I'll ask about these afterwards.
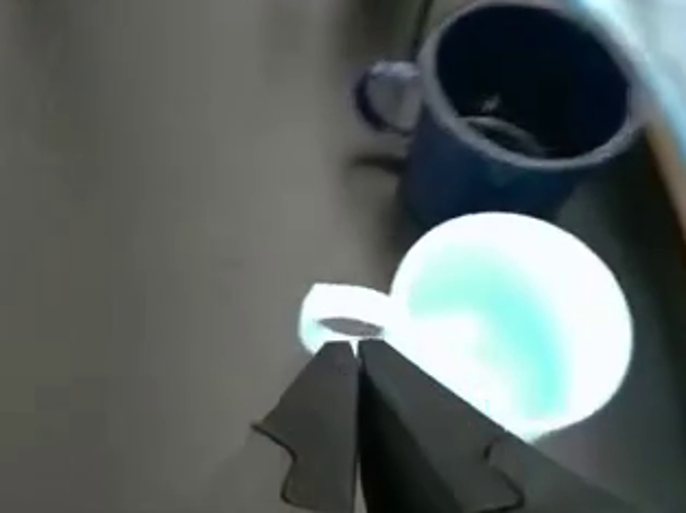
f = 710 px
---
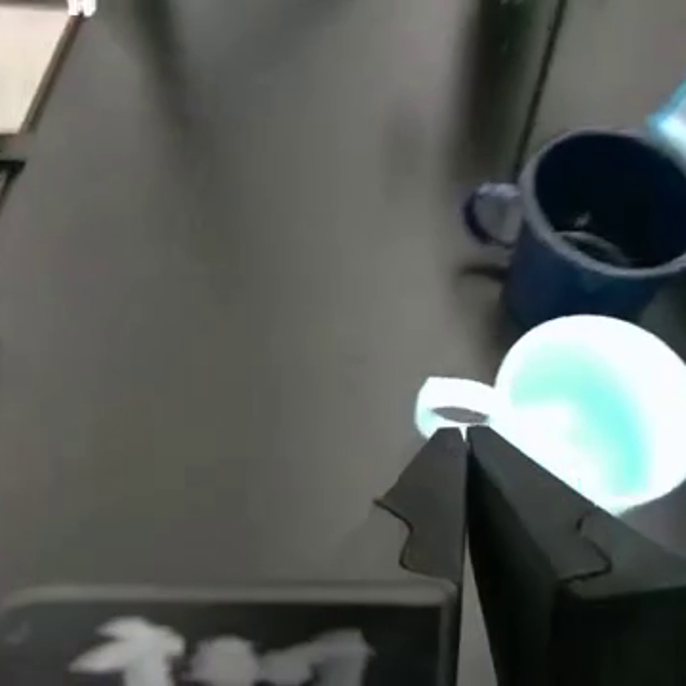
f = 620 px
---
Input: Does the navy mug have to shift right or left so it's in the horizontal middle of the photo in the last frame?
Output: Left
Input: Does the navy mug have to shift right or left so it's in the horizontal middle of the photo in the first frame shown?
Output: Left
